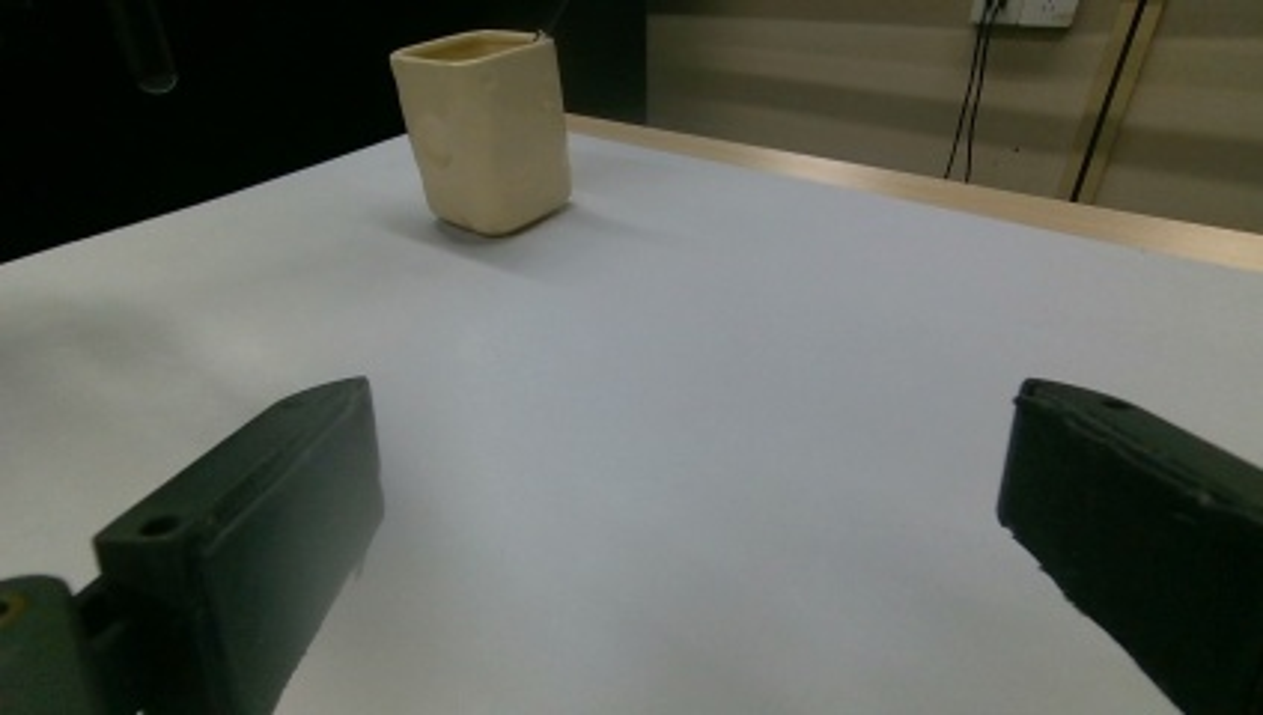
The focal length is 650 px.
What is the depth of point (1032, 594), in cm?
18.9
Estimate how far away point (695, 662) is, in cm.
18.1
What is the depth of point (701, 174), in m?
0.483
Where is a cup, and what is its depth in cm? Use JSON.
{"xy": [475, 78], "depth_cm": 35.8}
